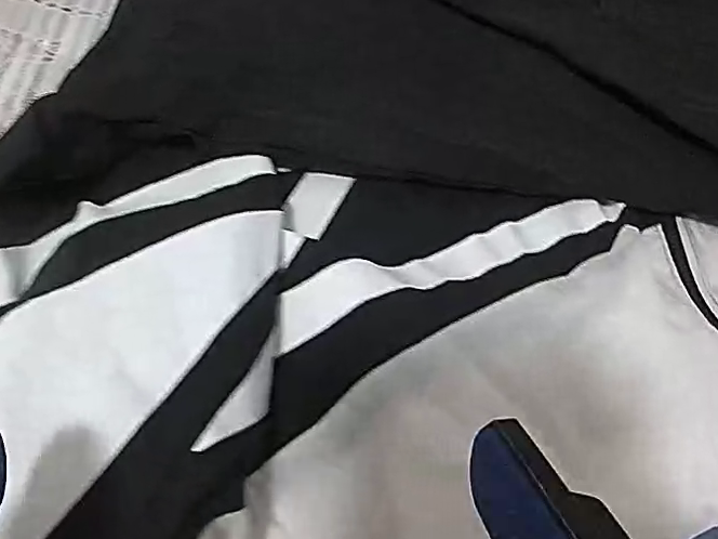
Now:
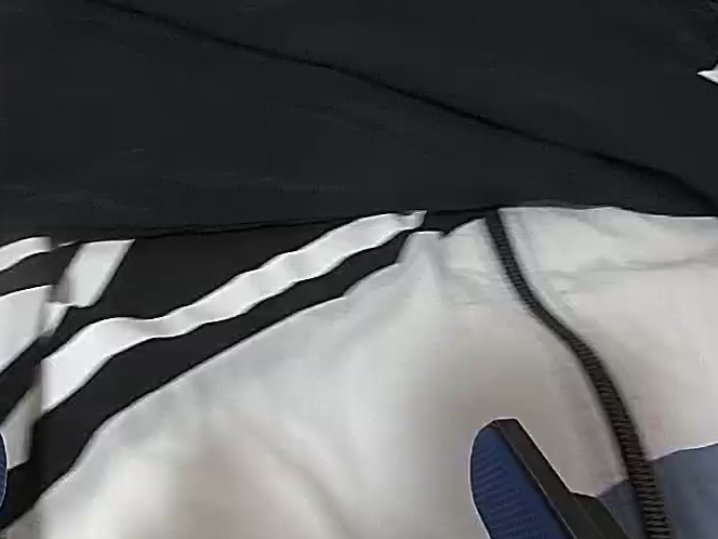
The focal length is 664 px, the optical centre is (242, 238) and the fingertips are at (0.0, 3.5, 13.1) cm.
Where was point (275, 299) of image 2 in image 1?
[507, 267]
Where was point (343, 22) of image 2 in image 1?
[536, 5]
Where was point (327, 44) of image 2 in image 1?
[526, 24]
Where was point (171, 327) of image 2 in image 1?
[416, 279]
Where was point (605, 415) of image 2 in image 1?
out of view
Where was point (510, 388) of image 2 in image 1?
[710, 391]
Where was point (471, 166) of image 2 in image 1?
[663, 169]
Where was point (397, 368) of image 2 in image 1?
[623, 356]
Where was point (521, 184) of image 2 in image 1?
[705, 195]
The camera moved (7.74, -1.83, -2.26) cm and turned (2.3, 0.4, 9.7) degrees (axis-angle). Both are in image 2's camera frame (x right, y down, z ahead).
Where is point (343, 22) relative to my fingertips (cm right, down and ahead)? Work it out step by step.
Same point in image 1: (536, 5)
Lens distortion: too large to triangulate
Depth by eye ≈ 34.3 cm
Right of the camera ≈ 5.5 cm
Down from the camera ≈ -11.7 cm
From the fingertips = (right, down, depth) - fingertips = (5.5, -11.7, 34.3) - (0.0, 3.5, 13.1) = (5.5, -15.2, 21.2) cm
Would the fingertips close on that exact spot? no
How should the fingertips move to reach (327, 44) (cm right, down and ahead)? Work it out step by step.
Same point in image 1: (526, 24)
Lens distortion: too large to triangulate
Depth by eye ≈ 32.6 cm
Right of the camera ≈ 4.3 cm
Down from the camera ≈ -9.8 cm
From the fingertips = (right, down, depth) - fingertips = (4.3, -9.8, 32.6) - (0.0, 3.5, 13.1) = (4.3, -13.3, 19.5) cm
Would the fingertips close on that exact spot? no
